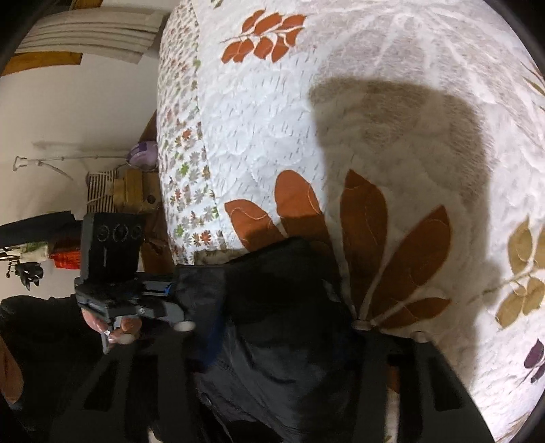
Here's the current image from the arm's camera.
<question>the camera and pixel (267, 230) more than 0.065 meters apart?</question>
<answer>Yes.</answer>
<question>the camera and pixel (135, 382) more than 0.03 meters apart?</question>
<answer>Yes.</answer>
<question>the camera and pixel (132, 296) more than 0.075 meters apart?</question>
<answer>Yes.</answer>
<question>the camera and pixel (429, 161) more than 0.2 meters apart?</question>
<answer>No.</answer>
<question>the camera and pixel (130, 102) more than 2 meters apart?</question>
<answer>No.</answer>
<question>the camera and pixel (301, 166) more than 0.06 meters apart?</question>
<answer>Yes.</answer>
